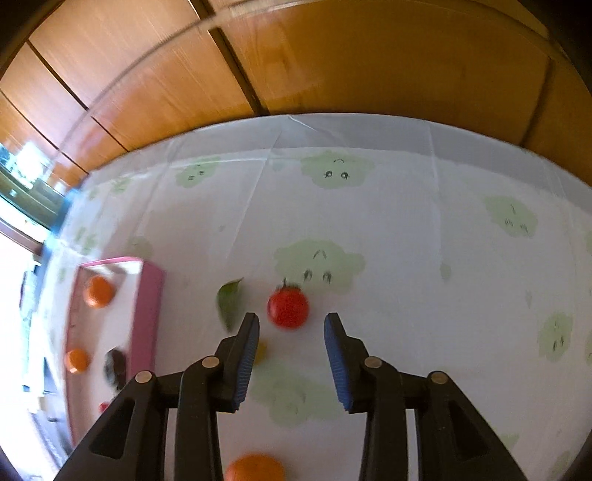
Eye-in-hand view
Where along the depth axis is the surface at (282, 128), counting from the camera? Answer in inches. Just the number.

9.4

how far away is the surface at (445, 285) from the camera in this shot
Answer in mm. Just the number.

137

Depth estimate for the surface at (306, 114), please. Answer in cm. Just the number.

24.3

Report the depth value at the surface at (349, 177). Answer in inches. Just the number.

7.5

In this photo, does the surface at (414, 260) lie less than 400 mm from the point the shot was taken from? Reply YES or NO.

YES.

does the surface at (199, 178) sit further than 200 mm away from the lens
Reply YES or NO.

YES.

